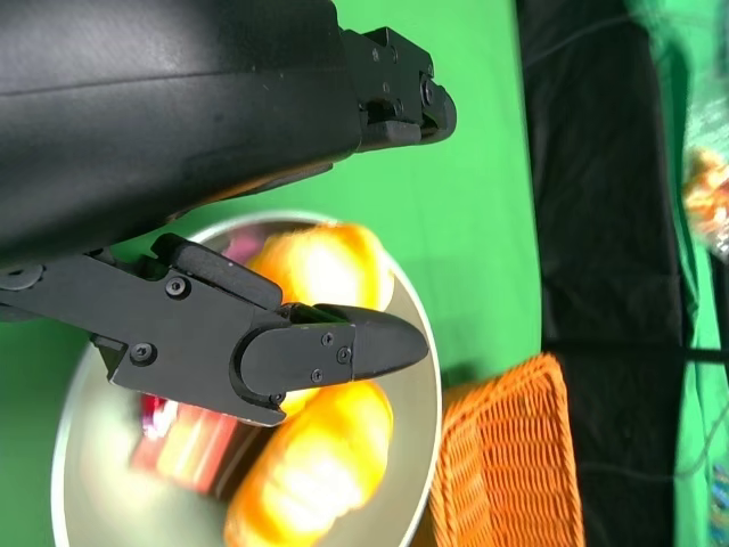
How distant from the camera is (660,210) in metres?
0.73

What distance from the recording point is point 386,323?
13.7 cm

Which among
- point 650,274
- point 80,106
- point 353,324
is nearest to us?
point 80,106

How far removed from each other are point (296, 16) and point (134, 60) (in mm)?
36

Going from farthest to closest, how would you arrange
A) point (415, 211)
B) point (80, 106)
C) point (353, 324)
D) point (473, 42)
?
point (473, 42) > point (415, 211) > point (353, 324) > point (80, 106)

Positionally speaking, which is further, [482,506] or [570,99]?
[570,99]

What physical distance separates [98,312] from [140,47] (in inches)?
1.97

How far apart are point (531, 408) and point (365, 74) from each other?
0.38 meters

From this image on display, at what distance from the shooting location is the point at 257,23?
0.257 ft

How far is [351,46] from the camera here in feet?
0.41

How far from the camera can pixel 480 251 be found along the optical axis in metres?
0.48

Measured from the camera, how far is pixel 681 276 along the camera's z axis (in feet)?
2.43

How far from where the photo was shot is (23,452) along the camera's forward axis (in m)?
0.21

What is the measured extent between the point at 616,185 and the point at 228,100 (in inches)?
32.45

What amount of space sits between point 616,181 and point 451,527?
675mm

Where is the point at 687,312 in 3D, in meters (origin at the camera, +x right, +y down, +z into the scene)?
(0.534, 0.065, 0.750)

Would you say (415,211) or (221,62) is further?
(415,211)

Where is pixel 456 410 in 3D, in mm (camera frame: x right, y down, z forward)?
(56, 92, 302)

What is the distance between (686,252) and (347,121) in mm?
838

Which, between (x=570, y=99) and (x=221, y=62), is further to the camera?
(x=570, y=99)

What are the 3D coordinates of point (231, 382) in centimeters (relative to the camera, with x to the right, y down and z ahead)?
(-3.4, 2.6, 10.8)

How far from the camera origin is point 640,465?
805 millimetres

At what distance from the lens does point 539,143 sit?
2.727 ft
